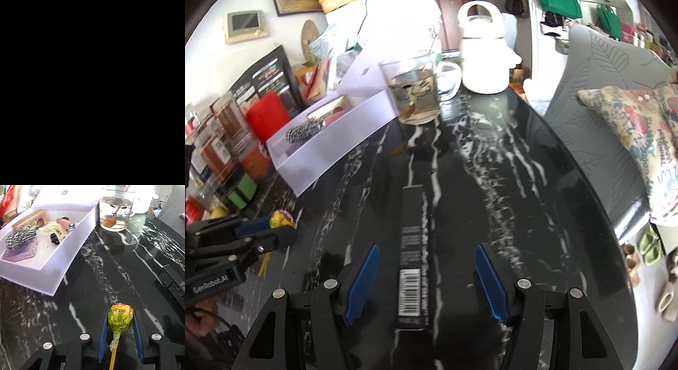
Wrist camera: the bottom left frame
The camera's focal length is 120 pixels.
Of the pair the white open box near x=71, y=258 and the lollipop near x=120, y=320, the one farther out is the white open box.
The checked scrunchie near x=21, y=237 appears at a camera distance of 0.234 m.
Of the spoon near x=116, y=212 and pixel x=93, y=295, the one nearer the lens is pixel x=93, y=295.
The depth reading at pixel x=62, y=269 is 0.207 m.
